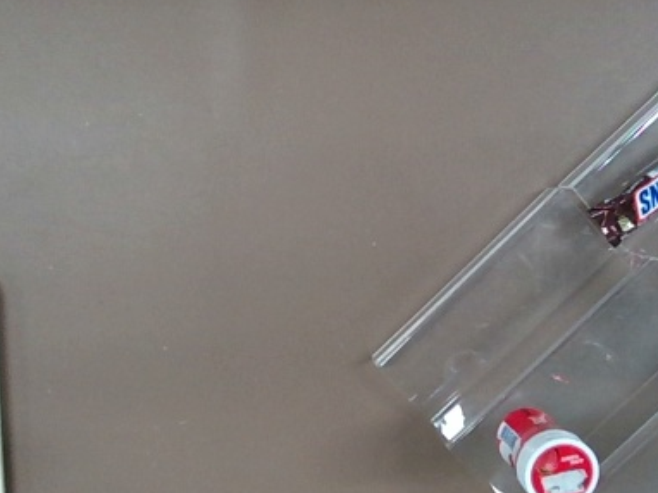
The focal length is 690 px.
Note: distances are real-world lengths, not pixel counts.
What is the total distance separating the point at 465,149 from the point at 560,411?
253 mm

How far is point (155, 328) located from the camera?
2.045ft

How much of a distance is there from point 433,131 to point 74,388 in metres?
0.402

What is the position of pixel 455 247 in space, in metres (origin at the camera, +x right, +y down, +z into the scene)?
(0.114, 0.001, 0.616)

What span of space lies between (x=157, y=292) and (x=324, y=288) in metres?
0.152

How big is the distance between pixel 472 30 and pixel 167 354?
395 millimetres

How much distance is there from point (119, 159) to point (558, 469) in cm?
44.1

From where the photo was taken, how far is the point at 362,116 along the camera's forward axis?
61.2cm

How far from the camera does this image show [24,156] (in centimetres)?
61.9

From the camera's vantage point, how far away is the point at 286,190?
2.022 ft

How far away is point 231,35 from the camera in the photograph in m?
0.610

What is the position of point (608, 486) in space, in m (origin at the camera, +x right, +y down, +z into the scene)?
(0.249, 0.214, 0.595)

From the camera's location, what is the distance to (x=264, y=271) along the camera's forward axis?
62.0cm

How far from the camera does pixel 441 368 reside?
617mm

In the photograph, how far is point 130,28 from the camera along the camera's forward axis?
61.2cm

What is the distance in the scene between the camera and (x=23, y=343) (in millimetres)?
626

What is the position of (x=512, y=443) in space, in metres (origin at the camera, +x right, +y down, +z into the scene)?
(0.132, 0.142, 0.480)

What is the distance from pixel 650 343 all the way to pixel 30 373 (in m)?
0.567
